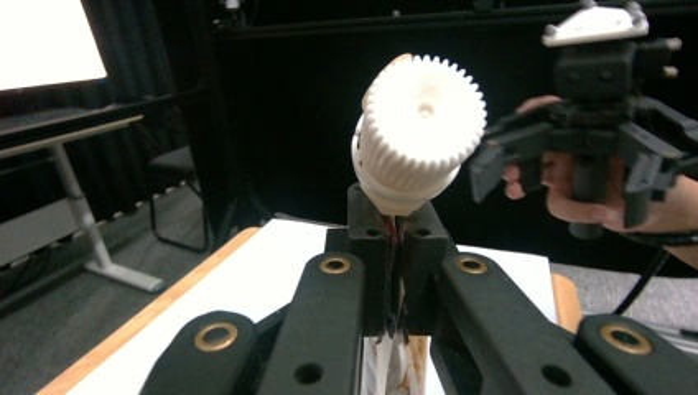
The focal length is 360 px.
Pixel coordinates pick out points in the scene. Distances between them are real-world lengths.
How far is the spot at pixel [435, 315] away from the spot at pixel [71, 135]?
around 130.6 cm
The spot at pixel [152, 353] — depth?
around 43.4 cm
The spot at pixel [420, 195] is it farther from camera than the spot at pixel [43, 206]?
nope
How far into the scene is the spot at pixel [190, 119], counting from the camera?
around 142.8 cm
